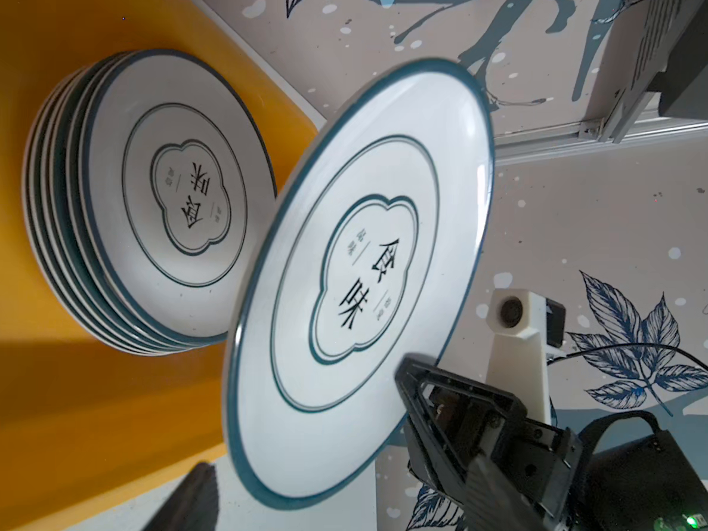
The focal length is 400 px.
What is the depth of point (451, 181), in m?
0.198
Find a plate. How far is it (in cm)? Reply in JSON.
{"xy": [356, 284], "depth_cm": 16.6}
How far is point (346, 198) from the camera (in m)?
0.135
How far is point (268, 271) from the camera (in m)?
0.108
